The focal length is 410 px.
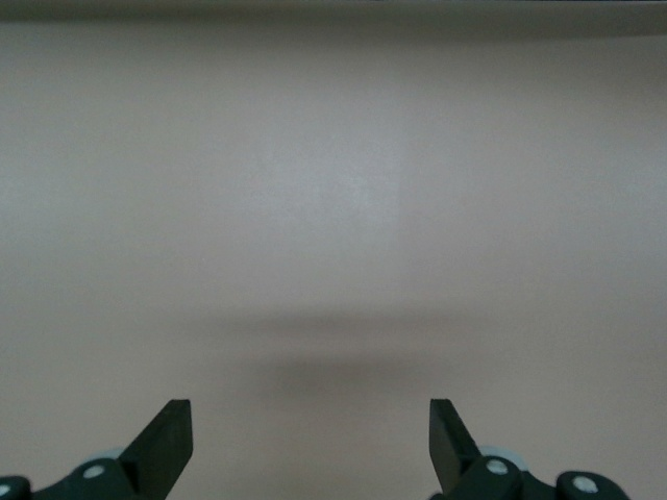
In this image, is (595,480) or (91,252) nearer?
(595,480)

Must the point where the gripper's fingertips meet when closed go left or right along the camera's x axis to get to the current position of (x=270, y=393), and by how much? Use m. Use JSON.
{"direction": "left", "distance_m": 0.083}

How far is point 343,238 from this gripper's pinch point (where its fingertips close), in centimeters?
40.2

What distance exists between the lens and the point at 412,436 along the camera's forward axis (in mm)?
569

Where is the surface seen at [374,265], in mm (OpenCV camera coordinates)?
(52, 15, 558)

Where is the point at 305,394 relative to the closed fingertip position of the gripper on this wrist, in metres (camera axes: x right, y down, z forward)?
(-0.033, 0.134, 0.403)

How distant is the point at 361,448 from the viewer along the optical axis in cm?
57.0

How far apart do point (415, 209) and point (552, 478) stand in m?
0.428

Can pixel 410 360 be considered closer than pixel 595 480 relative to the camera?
No

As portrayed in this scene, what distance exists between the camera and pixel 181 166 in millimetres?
553

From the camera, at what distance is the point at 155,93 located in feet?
1.801

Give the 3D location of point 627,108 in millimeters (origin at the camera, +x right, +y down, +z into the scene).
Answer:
(398, -199, 547)

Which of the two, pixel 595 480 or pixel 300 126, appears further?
pixel 300 126

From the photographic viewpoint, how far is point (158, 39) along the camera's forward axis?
0.545 metres

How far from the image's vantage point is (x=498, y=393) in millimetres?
565

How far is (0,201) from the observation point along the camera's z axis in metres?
0.557

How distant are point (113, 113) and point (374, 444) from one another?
0.588m

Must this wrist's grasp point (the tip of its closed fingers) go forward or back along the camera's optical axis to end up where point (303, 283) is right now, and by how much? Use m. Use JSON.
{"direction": "forward", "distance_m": 0.396}

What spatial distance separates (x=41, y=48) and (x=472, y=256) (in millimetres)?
655

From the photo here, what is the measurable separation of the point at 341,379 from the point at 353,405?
0.041 m

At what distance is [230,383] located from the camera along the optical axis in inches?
22.32

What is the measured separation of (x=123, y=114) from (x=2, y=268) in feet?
0.904

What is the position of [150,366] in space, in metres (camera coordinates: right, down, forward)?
(-0.263, 0.158, 0.566)

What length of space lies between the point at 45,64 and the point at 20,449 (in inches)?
21.34

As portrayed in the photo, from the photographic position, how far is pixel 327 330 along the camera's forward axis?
563 mm
